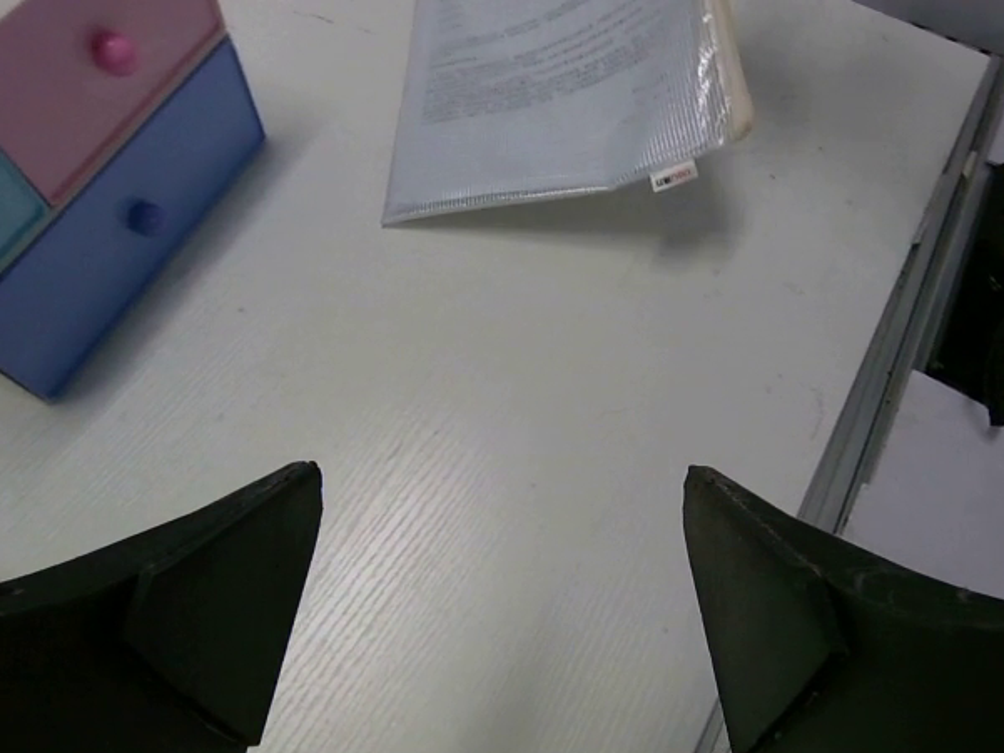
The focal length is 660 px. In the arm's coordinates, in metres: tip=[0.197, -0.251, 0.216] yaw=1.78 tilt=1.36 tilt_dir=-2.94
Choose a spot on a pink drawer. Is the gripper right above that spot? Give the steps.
Pink drawer: pixel (87, 65)
Where the gripper would land: (487, 623)
Offset right in the image ≈ -0.199 m
Offset up in the image ≈ 0.230 m
Image right, in the arm's axes = (cos(yaw), sin(yaw)) = (cos(1.78), sin(1.78)) = (-0.208, 0.978)
Image up, in the arm's axes = (-sin(yaw), cos(yaw)) = (-0.978, -0.208)
Move = offset right * image right + offset up * image up = -0.199 * (-0.208, 0.978) + 0.230 * (-0.978, -0.208) = (-0.184, -0.242) m
New position = tip + move = (0.197, -0.251) + (-0.184, -0.242) = (0.013, -0.493) m
Length of the move = sqrt((-0.184)^2 + (-0.242)^2) = 0.304 m
Lined up (within 0.02 m)? 0.304 >= 0.02, so no
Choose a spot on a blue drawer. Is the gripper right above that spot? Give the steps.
Blue drawer: pixel (72, 284)
Where the gripper would land: (487, 623)
Offset right in the image ≈ -0.228 m
Offset up in the image ≈ 0.161 m
Image right, in the arm's axes = (cos(yaw), sin(yaw)) = (cos(1.78), sin(1.78)) = (-0.208, 0.978)
Image up, in the arm's axes = (-sin(yaw), cos(yaw)) = (-0.978, -0.208)
Move = offset right * image right + offset up * image up = -0.228 * (-0.208, 0.978) + 0.161 * (-0.978, -0.208) = (-0.110, -0.256) m
New position = tip + move = (0.197, -0.251) + (-0.110, -0.256) = (0.087, -0.507) m
Length of the move = sqrt((-0.110)^2 + (-0.256)^2) = 0.279 m
Lined up (within 0.02 m)? 0.279 >= 0.02, so no
